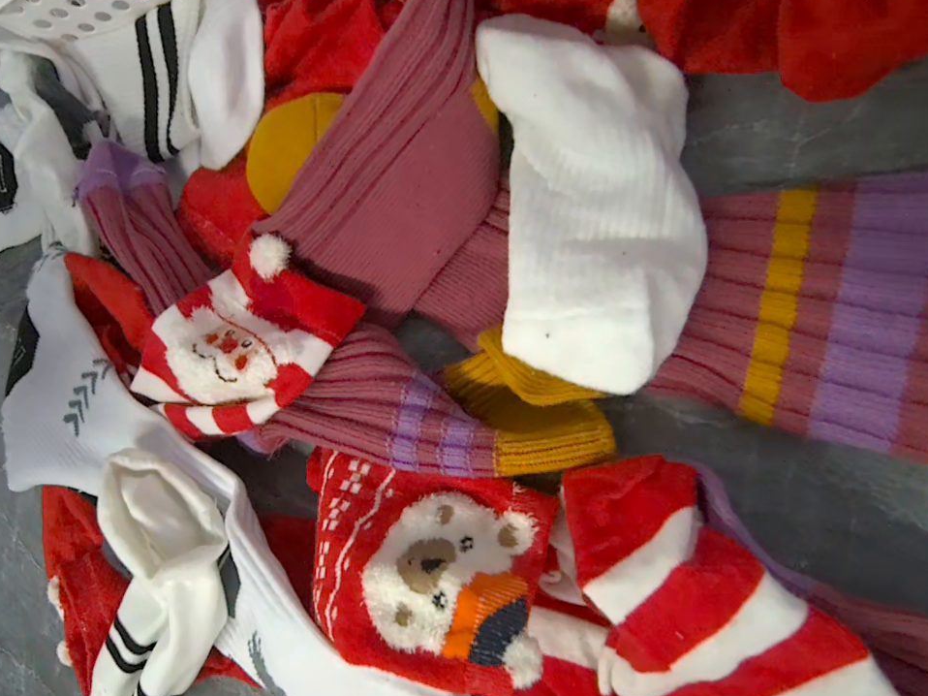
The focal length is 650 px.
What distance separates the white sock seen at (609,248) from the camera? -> Depth: 20.9 cm.
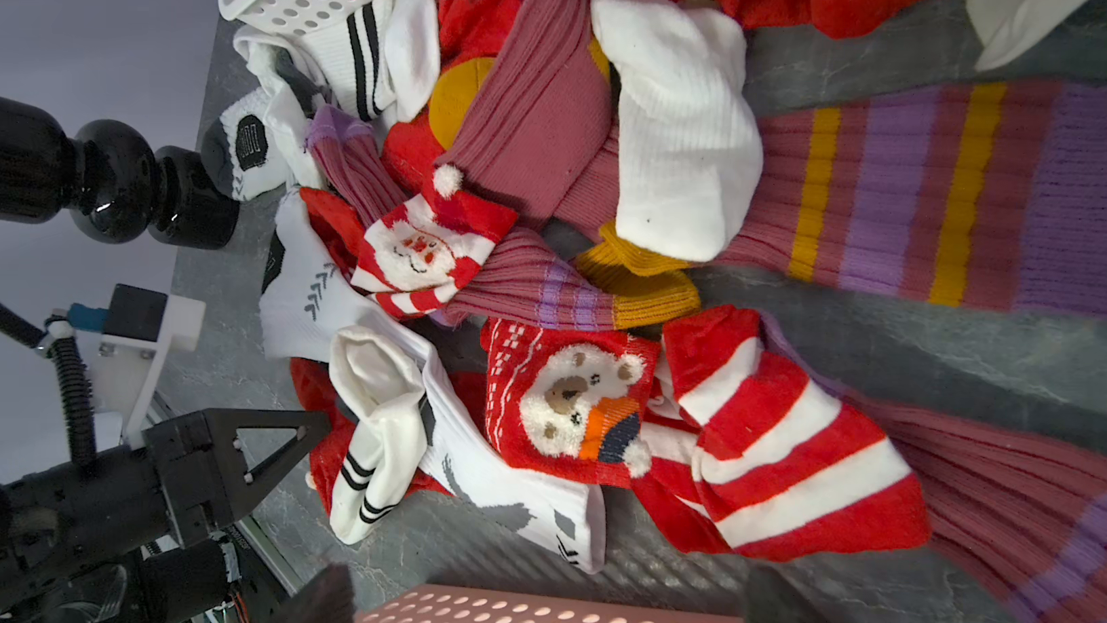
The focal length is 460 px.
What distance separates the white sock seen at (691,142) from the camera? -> Depth: 20.3 cm.
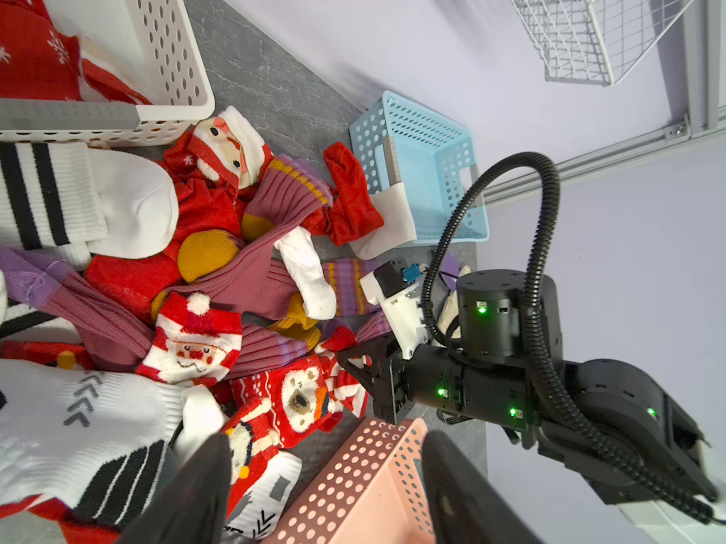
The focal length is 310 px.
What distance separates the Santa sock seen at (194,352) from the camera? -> Depth: 26.6 cm.
